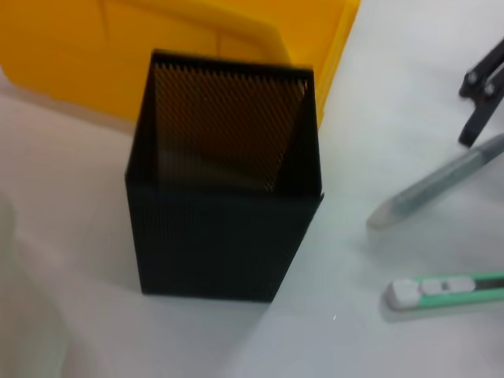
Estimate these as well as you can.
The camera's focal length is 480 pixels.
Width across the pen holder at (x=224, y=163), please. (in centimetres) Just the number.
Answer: 7.0
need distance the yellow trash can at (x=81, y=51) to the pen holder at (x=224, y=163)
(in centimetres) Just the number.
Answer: 10.4
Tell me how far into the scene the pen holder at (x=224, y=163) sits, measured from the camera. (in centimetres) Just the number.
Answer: 26.6
